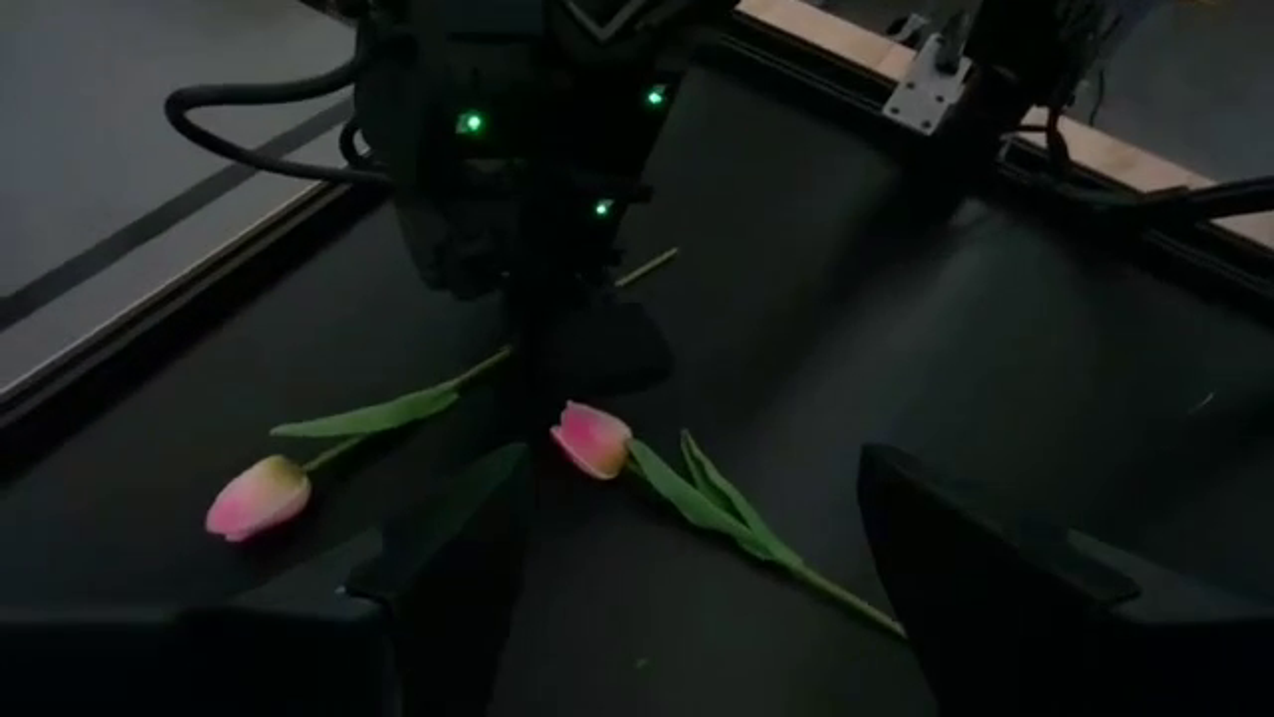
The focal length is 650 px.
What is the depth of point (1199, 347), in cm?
50.9
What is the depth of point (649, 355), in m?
0.33
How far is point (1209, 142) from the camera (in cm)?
238.8
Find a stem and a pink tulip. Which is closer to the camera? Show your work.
Stem: at (803, 570), depth ≈ 35.4 cm
Pink tulip: at (263, 498), depth ≈ 31.3 cm
Depths: 31.3 < 35.4
Closer: pink tulip
